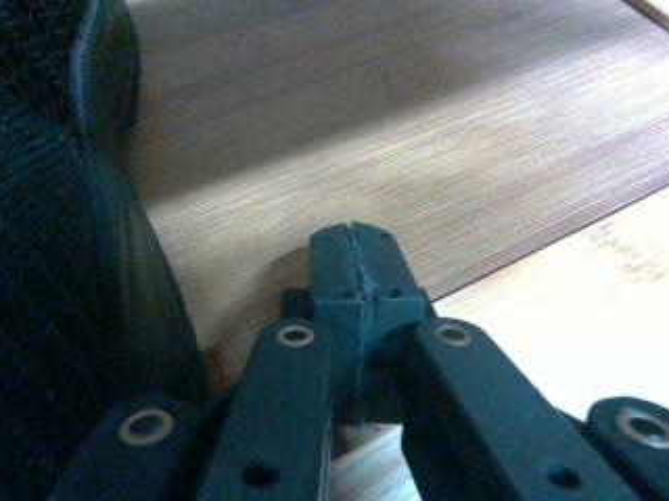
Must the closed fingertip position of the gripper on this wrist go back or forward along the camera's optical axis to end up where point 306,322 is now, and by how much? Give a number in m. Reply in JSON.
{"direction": "back", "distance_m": 0.040}

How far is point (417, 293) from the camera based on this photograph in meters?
0.078

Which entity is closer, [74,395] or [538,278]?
[74,395]

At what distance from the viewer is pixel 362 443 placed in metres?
0.095

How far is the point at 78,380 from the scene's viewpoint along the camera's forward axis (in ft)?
0.249

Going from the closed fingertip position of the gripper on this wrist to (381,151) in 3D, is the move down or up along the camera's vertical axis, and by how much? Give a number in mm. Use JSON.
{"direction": "up", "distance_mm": 38}

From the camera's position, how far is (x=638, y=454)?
0.053 metres

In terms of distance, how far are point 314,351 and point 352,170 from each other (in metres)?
0.078

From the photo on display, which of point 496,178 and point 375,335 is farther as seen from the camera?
point 496,178

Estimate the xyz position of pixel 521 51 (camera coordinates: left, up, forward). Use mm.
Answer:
(-66, 71, 164)

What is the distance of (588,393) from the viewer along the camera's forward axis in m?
0.108

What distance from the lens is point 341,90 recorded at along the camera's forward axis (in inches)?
5.94

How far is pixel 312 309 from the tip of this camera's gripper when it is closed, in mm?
37

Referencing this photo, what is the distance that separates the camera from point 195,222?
0.405 feet

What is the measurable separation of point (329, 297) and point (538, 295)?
6.7cm

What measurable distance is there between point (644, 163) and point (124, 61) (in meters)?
0.157

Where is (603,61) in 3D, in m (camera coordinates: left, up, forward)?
(-0.093, 0.066, 0.163)

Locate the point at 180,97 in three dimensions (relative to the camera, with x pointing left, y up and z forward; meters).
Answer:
(0.051, 0.051, 0.146)

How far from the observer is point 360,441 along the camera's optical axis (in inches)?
3.80

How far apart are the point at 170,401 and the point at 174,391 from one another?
2.6 cm

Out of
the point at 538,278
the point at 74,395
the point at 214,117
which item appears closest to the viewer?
the point at 74,395

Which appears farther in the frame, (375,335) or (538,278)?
(538,278)

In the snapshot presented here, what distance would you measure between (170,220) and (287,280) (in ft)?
0.124

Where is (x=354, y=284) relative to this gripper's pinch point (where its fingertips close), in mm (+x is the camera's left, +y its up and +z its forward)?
(-1, 2, -34)

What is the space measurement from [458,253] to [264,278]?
5.2 cm

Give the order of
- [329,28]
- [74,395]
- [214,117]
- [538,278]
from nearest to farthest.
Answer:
[74,395] < [538,278] < [214,117] < [329,28]

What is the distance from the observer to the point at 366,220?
12.6 cm
